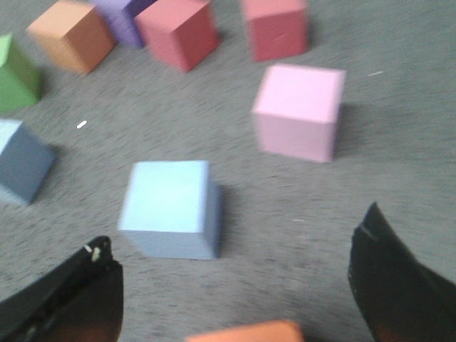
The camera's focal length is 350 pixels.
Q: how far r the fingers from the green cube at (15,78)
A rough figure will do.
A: 394 mm
